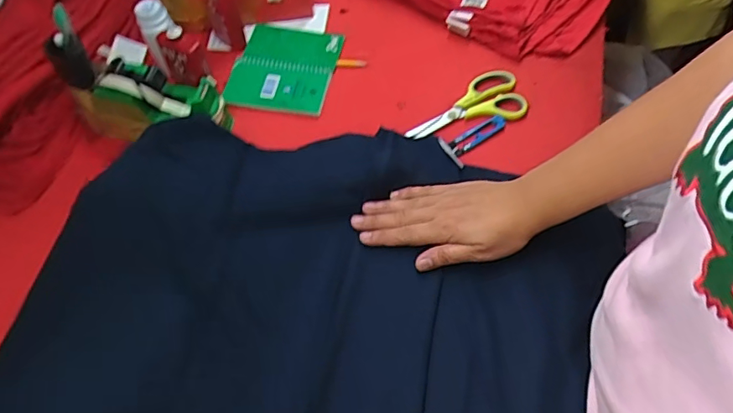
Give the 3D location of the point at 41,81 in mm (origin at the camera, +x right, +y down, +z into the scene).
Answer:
(-382, -147, 596)

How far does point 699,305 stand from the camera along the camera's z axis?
0.24m

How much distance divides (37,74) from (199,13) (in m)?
0.22

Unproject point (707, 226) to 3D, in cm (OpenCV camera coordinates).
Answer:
(15.7, 0.9, 23.3)

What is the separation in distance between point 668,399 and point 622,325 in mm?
78

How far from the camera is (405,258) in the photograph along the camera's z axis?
54.4 cm

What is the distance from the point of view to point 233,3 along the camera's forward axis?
2.149ft

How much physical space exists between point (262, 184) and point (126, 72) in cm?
21.4

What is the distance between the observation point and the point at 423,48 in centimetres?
72.8

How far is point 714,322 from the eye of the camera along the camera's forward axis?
23.0 centimetres

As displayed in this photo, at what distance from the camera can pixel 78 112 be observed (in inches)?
24.46

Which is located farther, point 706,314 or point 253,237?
point 253,237

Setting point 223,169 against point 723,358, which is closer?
point 723,358

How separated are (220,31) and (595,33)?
1.772ft

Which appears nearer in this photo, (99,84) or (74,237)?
(74,237)

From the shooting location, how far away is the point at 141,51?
712mm

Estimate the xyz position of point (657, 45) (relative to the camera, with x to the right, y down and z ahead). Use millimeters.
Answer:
(659, -364, 1151)

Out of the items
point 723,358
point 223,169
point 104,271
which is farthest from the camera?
point 223,169

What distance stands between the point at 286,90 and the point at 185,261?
10.86 inches

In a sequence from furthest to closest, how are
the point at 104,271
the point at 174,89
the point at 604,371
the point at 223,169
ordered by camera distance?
1. the point at 174,89
2. the point at 223,169
3. the point at 104,271
4. the point at 604,371

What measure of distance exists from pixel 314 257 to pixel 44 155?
352 mm

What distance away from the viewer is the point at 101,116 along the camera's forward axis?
2.014 ft

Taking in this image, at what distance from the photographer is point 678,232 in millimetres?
262
